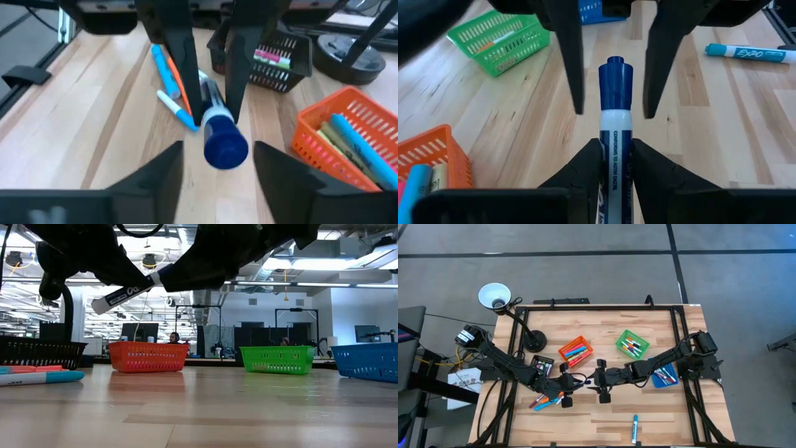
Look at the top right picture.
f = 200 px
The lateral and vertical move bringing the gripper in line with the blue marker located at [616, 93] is 0.1 cm left and 3.1 cm up.
